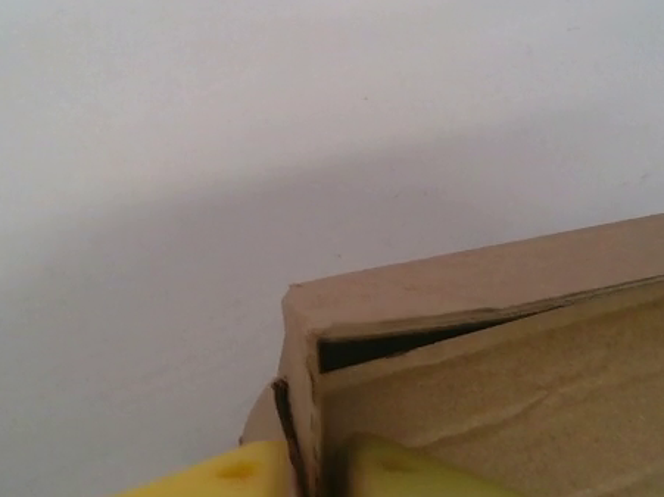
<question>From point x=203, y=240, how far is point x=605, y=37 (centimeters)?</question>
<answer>That's roughly 21.8 centimeters.</answer>
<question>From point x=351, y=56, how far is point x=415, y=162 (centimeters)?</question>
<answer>That's roughly 5.5 centimeters.</answer>
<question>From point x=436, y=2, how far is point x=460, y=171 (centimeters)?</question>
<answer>That's roughly 8.7 centimeters.</answer>
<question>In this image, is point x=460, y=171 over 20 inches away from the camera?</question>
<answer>no</answer>
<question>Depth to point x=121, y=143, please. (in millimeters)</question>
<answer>Point x=121, y=143 sits about 212 millimeters away.</answer>
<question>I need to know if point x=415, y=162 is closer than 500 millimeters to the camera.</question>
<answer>yes</answer>
